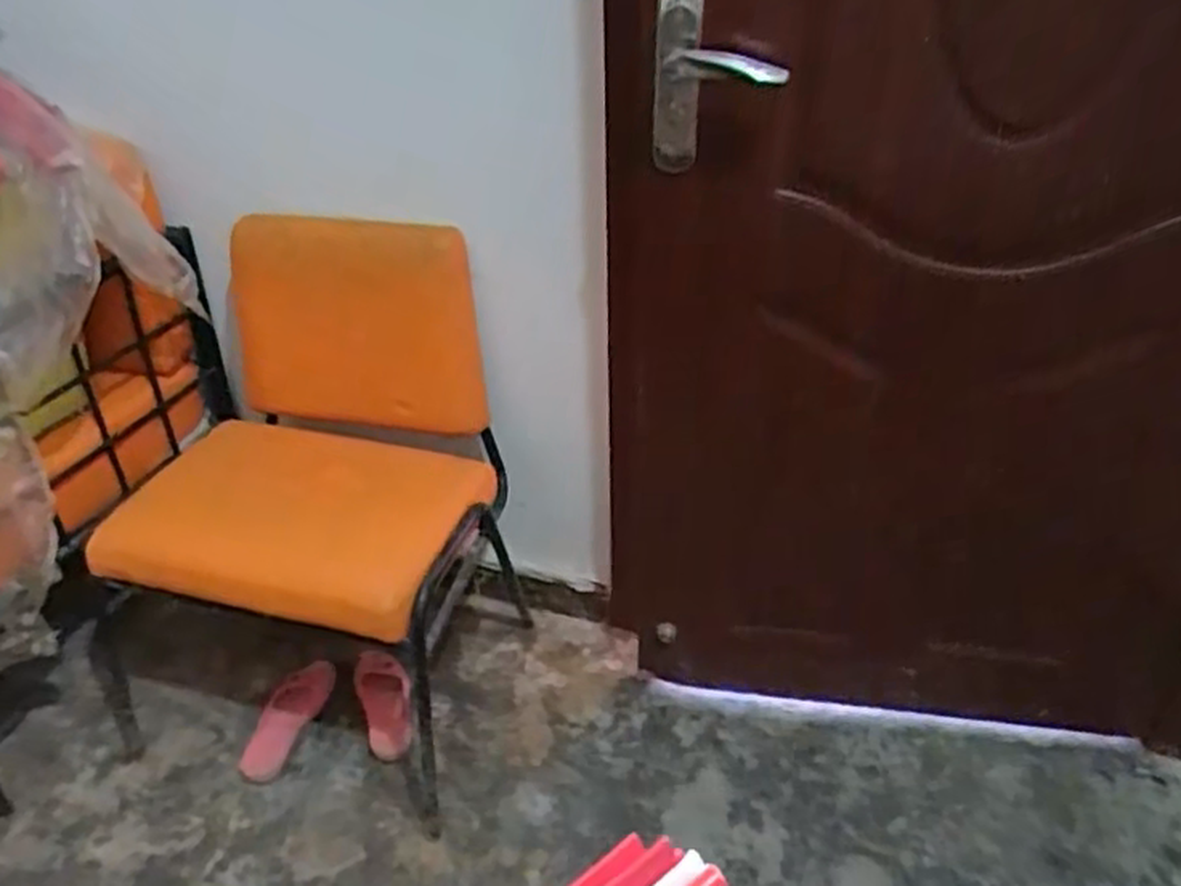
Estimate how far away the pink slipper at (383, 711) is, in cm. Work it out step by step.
Edge pixels: (371, 649), (399, 759)
Real size across the view ≈ 18.4 cm
Apparent size = √((399 − 371)² + (759 − 649)²) = 114 px
Focal length ≈ 900 px
Depth = focal length × real size ÷ apparent size = 900 × 18.4 ÷ 114 = 145.3 cm
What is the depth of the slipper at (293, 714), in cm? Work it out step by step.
Edge pixels: (325, 660), (246, 779)
Real size across the view ≈ 22.9 cm
Apparent size = √((325 − 246)² + (779 − 660)²) = 143 px
Depth = focal length × real size ÷ apparent size = 900 × 22.9 ÷ 143 = 144.1 cm
